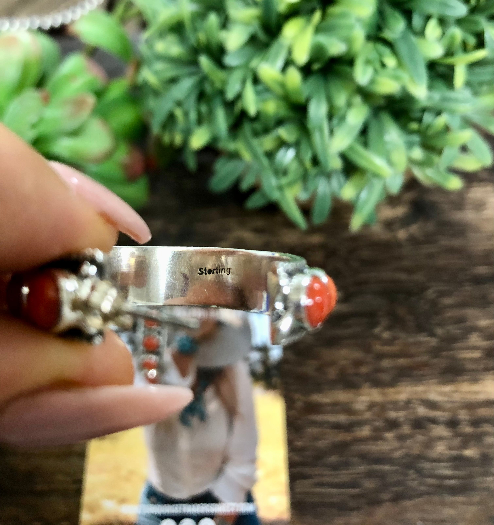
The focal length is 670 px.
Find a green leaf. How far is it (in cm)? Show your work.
Pixel: (319, 122)
Endpoints: (315, 77), (324, 167)
Span in the image = √((324 − 315)² + (167 − 77)²) = 90 px
Actual span ≈ 1.9 cm
Distance from the camera = focal length × actual span / span in the image = 670 × 1.9 / 90 = 14.1 cm
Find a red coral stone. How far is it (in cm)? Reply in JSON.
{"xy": [43, 300], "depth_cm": 9.1}
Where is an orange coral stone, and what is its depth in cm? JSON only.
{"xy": [319, 299], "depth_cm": 10.6}
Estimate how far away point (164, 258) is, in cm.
11.8
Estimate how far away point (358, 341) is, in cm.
16.1
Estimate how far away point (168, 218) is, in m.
0.18
